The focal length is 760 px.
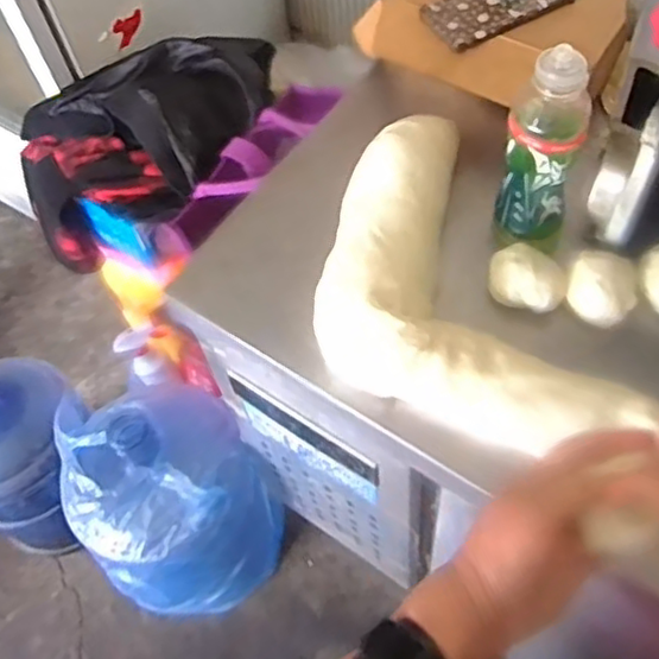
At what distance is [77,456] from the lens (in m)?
1.14

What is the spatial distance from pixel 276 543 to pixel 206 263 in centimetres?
76.4

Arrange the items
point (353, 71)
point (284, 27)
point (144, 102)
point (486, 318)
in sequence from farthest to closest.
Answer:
point (284, 27) > point (353, 71) > point (144, 102) > point (486, 318)

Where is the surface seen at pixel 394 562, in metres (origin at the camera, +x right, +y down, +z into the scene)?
(0.097, 0.330, 1.139)

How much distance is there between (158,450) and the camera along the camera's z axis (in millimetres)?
1092

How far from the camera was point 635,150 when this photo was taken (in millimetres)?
642

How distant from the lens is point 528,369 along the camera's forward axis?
653 mm

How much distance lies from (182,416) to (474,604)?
768mm

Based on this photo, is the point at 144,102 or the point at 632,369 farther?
the point at 144,102

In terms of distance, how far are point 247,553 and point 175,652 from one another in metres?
0.24

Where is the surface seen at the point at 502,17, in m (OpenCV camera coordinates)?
(0.189, -0.341, 0.789)

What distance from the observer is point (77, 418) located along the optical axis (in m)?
1.20

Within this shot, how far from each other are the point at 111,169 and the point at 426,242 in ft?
1.94

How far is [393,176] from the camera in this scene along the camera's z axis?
72.0cm

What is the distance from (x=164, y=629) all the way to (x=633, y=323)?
1016 mm

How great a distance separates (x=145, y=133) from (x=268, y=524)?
2.242ft

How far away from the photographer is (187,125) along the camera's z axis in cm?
107.0

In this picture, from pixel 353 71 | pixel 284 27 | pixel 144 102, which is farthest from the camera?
pixel 284 27

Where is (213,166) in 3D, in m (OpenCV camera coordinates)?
(-0.166, -0.235, 1.087)

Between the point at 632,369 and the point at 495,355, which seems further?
the point at 632,369

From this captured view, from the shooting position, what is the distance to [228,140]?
109.8cm

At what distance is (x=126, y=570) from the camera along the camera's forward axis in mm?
1155

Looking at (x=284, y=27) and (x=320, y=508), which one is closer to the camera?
(x=320, y=508)
